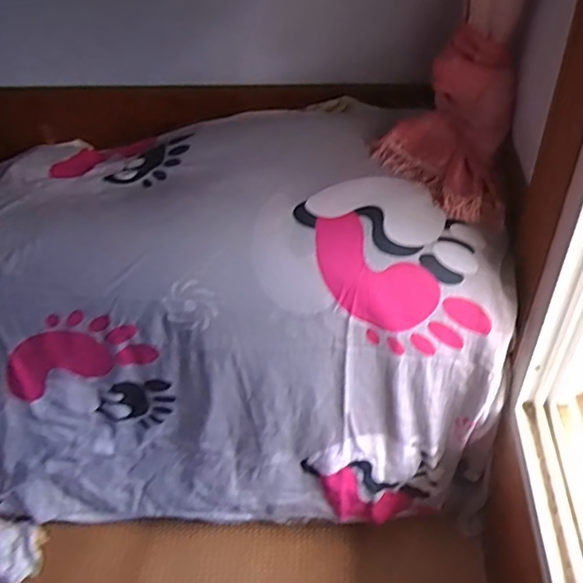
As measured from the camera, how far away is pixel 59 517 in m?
1.384

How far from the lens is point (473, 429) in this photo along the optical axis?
1.116 m

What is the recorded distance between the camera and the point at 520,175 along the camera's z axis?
3.391 feet

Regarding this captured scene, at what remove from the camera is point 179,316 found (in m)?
1.038

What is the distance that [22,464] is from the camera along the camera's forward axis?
131.7 centimetres

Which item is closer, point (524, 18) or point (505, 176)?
point (524, 18)

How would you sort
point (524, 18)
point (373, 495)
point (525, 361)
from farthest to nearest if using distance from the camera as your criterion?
1. point (373, 495)
2. point (525, 361)
3. point (524, 18)

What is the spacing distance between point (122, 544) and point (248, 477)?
1.161 feet

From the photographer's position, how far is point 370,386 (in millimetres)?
1078

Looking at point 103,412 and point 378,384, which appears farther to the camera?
point 103,412

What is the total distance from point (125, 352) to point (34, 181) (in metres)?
0.423

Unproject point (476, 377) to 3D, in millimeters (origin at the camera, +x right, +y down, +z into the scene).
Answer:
(336, 155, 1025)

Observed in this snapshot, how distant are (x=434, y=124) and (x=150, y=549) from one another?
109.3 centimetres

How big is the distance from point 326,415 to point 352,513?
10.85 inches

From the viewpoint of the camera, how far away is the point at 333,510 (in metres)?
1.249

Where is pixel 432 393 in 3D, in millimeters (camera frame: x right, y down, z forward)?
(265, 188, 1069)

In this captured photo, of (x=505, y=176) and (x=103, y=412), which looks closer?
(x=505, y=176)

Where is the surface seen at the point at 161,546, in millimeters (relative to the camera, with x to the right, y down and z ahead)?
(-273, 556, 1386)

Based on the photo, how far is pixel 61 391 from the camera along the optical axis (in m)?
1.227

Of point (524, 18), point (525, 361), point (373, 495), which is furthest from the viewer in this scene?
point (373, 495)

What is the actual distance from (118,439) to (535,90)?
1.053 metres

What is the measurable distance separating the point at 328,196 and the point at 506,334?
390 mm

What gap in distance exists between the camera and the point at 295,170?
106.1 centimetres
